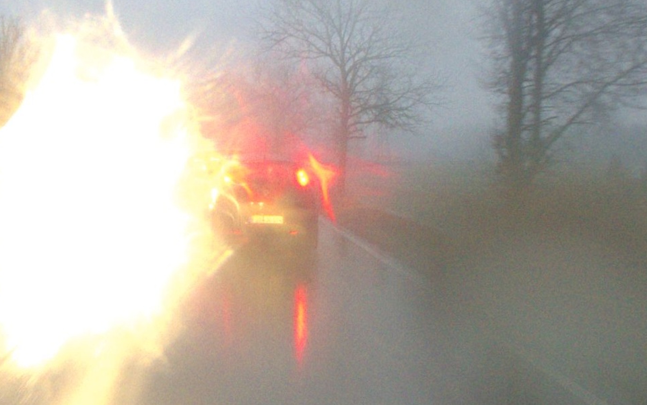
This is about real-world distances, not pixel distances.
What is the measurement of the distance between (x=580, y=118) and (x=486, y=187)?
2.95m

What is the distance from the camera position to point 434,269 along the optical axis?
1464 cm

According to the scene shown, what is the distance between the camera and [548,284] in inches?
517

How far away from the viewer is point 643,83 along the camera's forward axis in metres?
22.9

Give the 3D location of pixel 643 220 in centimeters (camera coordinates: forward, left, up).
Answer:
(783, -224, -12)

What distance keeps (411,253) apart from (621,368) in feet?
28.0

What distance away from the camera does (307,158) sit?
52.4 feet

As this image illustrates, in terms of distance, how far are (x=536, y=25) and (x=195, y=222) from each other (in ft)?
45.3

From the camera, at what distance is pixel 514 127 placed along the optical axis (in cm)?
2499

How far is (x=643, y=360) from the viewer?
781cm

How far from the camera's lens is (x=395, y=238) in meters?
18.7

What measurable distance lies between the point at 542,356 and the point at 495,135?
17.2 metres

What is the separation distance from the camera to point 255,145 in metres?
16.1

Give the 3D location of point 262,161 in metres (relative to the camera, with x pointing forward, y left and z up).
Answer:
(16.10, 0.90, 0.58)

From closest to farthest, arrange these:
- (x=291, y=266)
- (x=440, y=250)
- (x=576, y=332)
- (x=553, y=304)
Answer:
(x=576, y=332) → (x=553, y=304) → (x=291, y=266) → (x=440, y=250)

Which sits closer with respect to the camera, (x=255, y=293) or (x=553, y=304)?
(x=553, y=304)

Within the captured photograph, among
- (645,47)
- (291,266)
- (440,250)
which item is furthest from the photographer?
(645,47)

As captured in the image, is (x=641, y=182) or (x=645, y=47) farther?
(x=645, y=47)

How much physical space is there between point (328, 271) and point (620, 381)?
8.43 metres

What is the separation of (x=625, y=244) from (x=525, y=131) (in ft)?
57.2

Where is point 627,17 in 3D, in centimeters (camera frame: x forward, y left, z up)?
(2325, -640, 373)

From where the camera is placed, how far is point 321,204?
15.9 m
